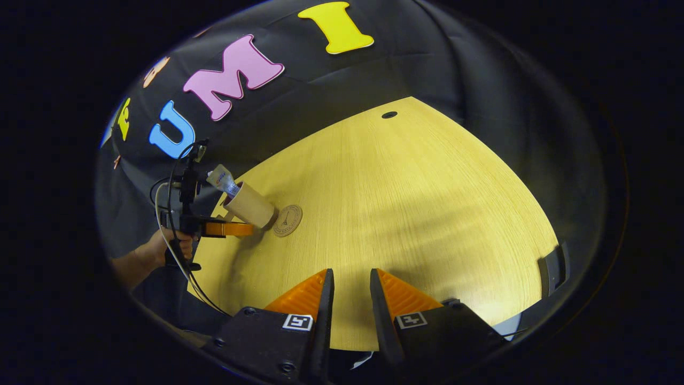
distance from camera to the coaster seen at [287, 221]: 0.376m.
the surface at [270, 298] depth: 0.254m.
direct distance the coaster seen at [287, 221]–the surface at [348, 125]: 0.432m.
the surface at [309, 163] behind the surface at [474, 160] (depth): 0.269m.
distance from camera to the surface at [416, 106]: 0.464m.
